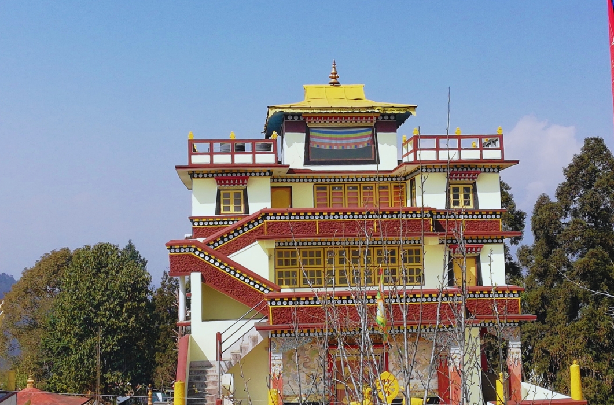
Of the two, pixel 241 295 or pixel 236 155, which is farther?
pixel 236 155

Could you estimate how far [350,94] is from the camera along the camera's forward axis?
99.3 ft

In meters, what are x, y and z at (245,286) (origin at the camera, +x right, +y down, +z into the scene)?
(-1.99, 2.69, 22.08)

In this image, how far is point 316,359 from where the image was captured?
22321 millimetres

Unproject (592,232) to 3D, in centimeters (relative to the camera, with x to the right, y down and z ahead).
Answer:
(1170, 123, 2908)

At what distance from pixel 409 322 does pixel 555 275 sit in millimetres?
11873

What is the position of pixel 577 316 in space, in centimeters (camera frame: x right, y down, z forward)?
(1117, 472, 2947)

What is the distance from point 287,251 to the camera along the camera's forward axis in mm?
25156

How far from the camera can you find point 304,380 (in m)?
22.8

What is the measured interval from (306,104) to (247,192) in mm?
4686

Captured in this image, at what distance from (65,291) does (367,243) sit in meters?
35.7

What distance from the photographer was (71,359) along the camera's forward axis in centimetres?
3763

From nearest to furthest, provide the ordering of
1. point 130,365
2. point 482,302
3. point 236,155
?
point 482,302 < point 236,155 < point 130,365

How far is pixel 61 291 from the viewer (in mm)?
42957

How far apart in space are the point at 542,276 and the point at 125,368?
23.6 metres

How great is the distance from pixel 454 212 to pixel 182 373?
10.7 m

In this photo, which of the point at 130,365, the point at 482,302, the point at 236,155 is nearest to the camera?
the point at 482,302

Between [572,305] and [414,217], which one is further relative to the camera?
[572,305]

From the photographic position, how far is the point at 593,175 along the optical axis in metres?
29.9

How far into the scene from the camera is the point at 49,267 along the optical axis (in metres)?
50.4

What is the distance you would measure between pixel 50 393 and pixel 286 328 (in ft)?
50.0

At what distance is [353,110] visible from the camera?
90.9 ft

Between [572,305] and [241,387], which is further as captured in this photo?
[572,305]
